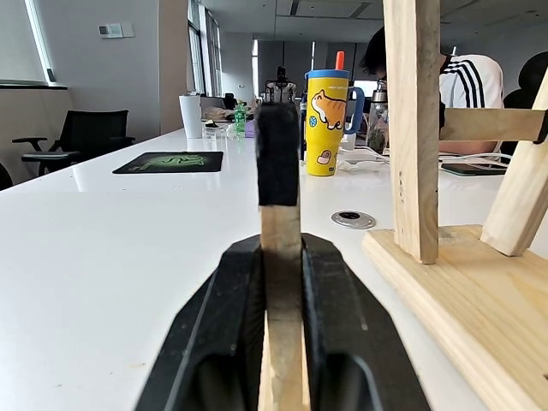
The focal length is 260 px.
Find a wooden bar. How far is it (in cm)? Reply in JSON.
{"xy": [412, 20], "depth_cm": 16.1}
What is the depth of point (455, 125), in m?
0.193
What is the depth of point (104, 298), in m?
0.203
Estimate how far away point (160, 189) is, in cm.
44.0
